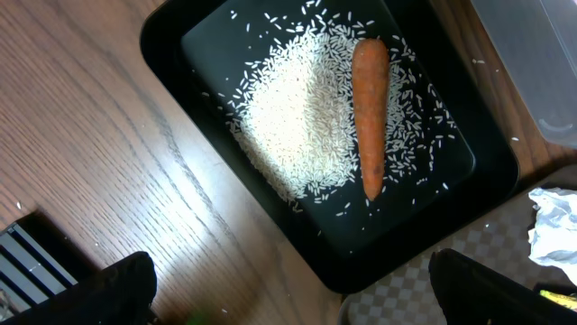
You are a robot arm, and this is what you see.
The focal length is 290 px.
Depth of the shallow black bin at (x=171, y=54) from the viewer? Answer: 9.2 inches
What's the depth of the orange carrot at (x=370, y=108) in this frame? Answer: 9.0 inches
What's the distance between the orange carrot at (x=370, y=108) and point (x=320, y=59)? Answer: 2.3 inches
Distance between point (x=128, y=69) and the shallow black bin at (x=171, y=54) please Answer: 1.7 inches
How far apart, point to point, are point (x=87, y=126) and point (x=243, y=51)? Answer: 6.0 inches
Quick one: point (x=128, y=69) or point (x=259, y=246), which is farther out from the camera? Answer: point (x=259, y=246)
